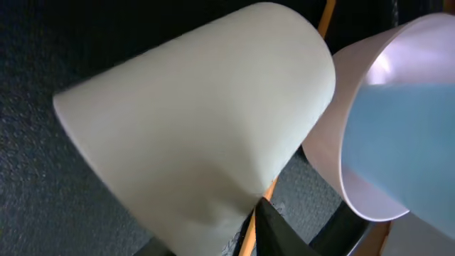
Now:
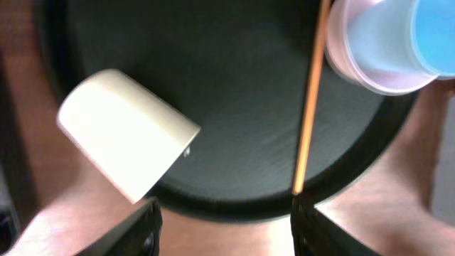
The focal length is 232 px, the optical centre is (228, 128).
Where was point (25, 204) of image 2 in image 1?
out of view
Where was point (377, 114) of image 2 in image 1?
[336, 210]
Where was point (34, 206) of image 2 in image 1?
out of view
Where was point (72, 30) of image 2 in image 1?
out of view
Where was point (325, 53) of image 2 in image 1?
hidden
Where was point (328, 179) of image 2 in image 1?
out of view
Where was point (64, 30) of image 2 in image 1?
out of view
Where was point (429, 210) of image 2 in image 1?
out of view
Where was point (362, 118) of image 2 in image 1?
[320, 215]
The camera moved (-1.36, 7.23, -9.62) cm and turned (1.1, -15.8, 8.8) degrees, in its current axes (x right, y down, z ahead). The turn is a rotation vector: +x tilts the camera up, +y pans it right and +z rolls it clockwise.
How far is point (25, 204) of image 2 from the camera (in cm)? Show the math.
In image 1: out of view, so can't triangulate
Depth by eye ~ 19.6 cm
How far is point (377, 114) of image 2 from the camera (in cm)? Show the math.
In image 1: (336, 210)
Lens distortion: small
Corrected for the turn = (336, 210) rotated by (-1.1, 15.8, -8.8) degrees = (445, 206)
Parallax in y = 206 - 114 = 92 px
Pixels from centre = 206 - 128 = 78 px
Depth = (focal length * move down - pixels from centre * move ahead) / parallax = (232 * 7.23 - 78 * (-9.62)) / 92 = (1677.36 - (-750.36)) / 92 = 2427.72 / 92 = 26.4 cm
